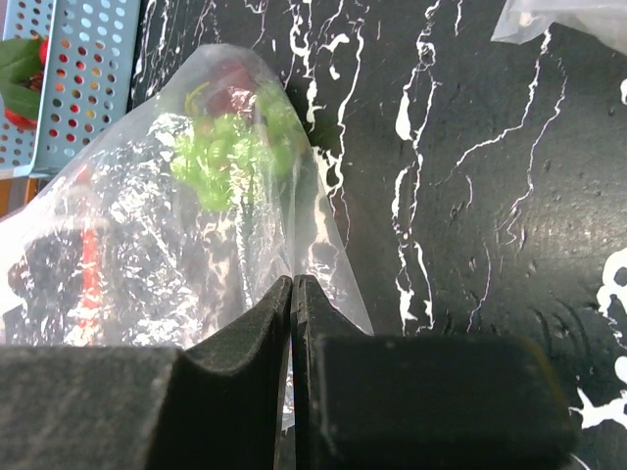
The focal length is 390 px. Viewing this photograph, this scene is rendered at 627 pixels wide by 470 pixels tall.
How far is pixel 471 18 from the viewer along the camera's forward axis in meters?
0.19

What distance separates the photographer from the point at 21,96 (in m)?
0.43

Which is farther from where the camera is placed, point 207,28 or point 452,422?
point 207,28

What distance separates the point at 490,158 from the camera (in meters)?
0.18

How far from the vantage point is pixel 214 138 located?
200 mm

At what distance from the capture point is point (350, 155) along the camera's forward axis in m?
0.23

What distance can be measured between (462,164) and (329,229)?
85 millimetres

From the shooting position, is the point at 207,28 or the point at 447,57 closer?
the point at 447,57

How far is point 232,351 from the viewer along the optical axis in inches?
2.83

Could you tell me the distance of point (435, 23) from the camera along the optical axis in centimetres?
20.4

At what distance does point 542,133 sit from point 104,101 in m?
0.41

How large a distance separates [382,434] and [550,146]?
0.17 m

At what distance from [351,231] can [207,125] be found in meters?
0.10

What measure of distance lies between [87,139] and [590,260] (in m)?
0.44

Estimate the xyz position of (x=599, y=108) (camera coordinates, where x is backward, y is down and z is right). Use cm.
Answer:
(-15.4, -5.3, 11.5)

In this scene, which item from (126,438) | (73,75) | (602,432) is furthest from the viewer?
(73,75)

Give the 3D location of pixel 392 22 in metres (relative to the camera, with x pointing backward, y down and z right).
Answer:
(-0.221, -0.125, 0.045)

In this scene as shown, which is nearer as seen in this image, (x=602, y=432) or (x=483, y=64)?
(x=602, y=432)

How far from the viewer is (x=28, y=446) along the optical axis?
0.03m

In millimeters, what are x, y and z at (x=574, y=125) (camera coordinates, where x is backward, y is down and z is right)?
(-159, -47, 109)

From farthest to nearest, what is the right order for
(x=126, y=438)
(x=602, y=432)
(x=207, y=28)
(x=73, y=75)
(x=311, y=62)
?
(x=73, y=75), (x=207, y=28), (x=311, y=62), (x=602, y=432), (x=126, y=438)

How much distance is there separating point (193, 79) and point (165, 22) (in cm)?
24.1

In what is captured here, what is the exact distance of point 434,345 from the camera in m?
0.04
